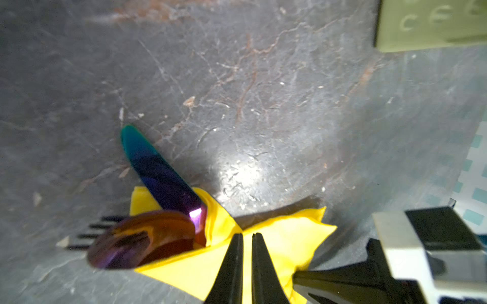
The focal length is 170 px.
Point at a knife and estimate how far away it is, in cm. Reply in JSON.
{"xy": [158, 171], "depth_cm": 9.1}
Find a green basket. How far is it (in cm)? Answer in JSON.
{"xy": [421, 26], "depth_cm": 11.3}
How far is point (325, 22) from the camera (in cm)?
11.6
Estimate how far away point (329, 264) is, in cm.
21.9
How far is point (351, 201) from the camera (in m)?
0.201
